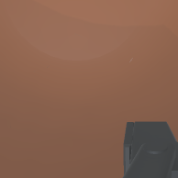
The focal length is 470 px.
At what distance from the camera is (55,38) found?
205mm

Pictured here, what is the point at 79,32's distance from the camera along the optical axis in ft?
0.67

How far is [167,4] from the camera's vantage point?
0.638 feet

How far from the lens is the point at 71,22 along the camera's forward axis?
203mm

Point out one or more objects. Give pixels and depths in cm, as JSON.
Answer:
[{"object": "bowl", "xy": [57, 3], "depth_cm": 20.1}]

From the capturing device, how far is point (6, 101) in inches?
8.06
